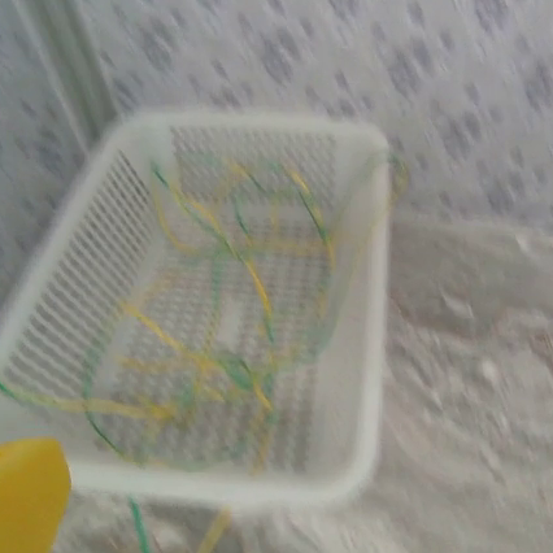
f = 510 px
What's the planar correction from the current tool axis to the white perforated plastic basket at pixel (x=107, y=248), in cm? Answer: left: 20.2 centimeters, down: 11.3 centimeters
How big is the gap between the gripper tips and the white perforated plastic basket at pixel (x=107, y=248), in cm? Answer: ~44.1 centimeters
